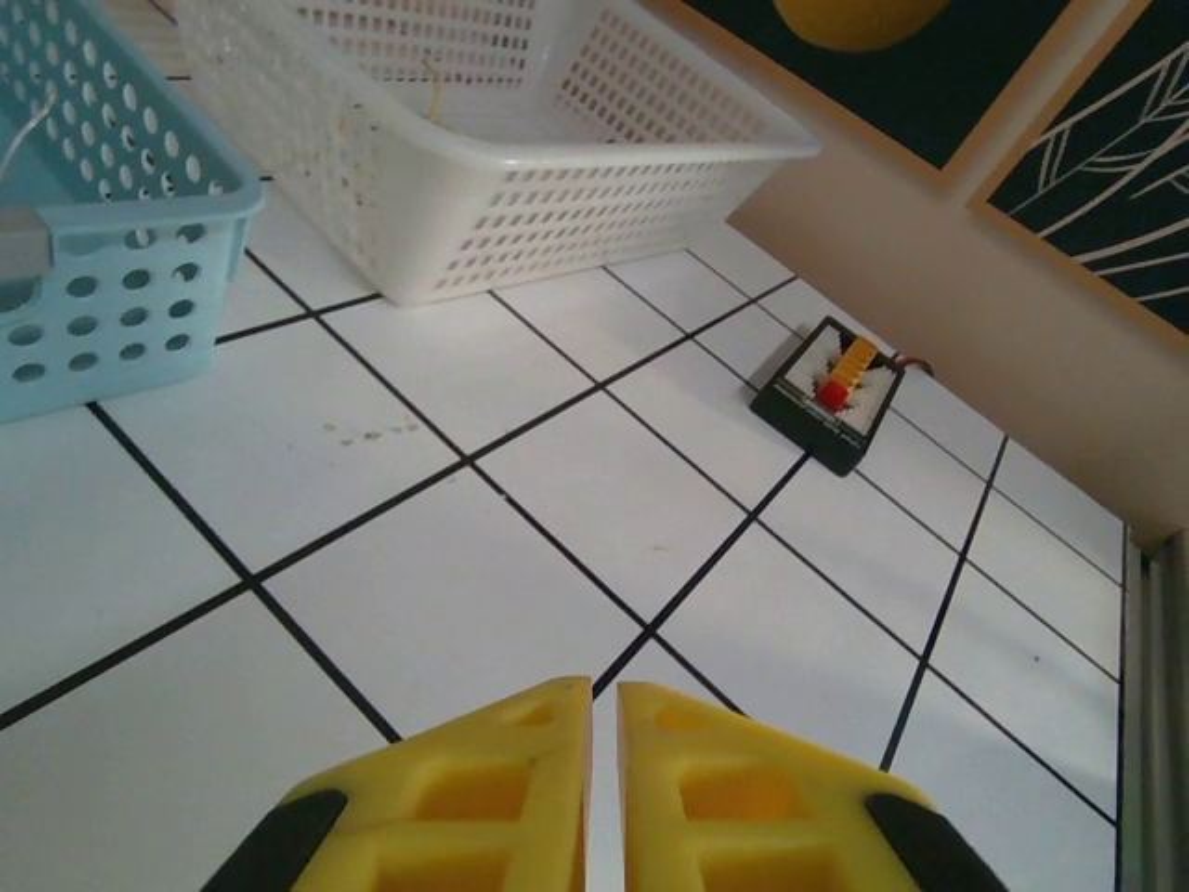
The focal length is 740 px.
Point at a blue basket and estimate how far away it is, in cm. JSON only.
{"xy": [130, 203], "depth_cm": 19.9}
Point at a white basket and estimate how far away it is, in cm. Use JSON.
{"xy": [550, 162], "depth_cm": 28.4}
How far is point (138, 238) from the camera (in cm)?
21.6
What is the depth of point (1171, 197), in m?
0.502
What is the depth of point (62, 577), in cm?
20.6
